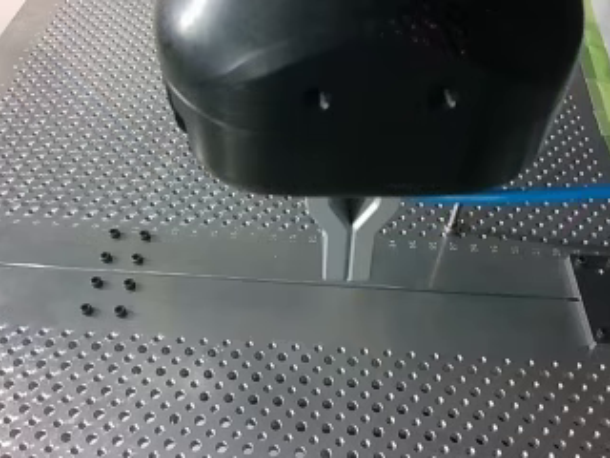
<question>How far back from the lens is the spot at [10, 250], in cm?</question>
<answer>56 cm.</answer>
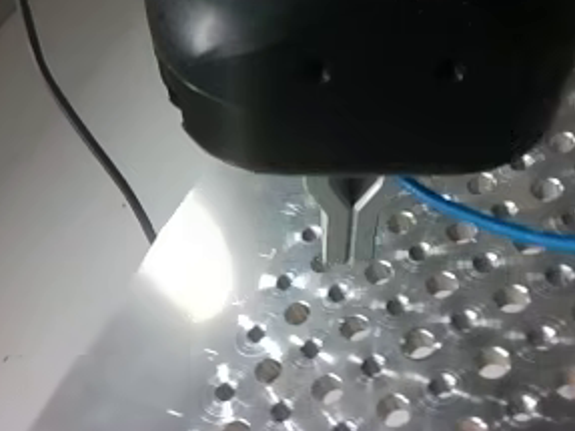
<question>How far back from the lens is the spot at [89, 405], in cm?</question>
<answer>20 cm.</answer>
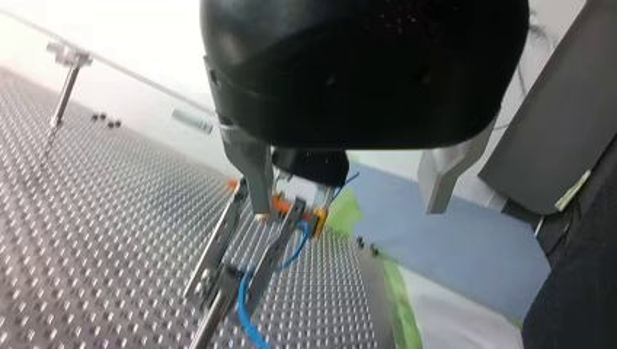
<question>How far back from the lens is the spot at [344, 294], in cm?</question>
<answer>57 cm.</answer>
